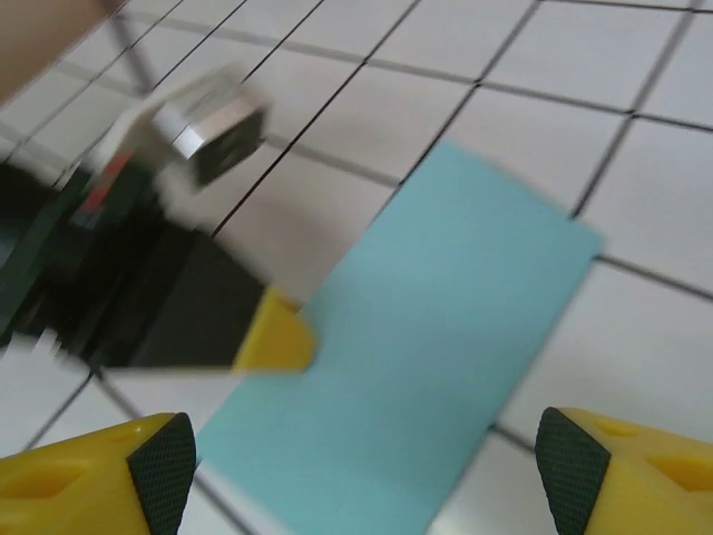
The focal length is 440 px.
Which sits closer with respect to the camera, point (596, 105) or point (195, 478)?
point (195, 478)

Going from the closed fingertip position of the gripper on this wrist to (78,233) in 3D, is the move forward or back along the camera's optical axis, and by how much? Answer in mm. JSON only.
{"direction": "forward", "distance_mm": 37}

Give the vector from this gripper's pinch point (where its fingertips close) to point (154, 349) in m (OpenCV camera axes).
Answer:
(-0.071, -0.008, 0.057)

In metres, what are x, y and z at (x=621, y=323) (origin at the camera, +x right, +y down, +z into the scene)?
(0.121, 0.024, 0.199)

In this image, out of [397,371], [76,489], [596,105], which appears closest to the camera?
[76,489]

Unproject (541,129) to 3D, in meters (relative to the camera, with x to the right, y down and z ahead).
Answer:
(0.114, -0.087, 0.268)

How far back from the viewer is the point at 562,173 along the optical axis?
0.25 m

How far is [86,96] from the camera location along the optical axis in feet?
1.51

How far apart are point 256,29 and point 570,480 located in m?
0.47

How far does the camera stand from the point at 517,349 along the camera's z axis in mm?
206

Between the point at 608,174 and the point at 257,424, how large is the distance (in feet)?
0.74

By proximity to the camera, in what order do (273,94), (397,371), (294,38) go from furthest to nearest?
(294,38) > (273,94) > (397,371)

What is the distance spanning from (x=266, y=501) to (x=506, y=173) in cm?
21.6

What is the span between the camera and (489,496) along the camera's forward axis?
18.0 centimetres

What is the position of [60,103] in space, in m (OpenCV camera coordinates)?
(-0.317, -0.182, 0.468)

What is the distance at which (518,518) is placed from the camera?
0.570 ft

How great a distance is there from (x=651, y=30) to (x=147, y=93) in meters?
0.42

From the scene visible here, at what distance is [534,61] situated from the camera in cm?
29.9

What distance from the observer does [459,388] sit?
0.668 feet

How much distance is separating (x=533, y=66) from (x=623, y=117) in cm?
7.4

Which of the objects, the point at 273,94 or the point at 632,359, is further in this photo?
the point at 273,94

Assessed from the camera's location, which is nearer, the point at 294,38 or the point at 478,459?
the point at 478,459

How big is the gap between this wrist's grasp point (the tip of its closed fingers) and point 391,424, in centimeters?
11.5

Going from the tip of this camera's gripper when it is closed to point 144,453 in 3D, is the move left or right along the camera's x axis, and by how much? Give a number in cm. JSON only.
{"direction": "left", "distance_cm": 3.8}

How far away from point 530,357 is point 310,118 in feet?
0.77

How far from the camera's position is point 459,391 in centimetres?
20.3

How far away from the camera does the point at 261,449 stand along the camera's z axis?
208 mm
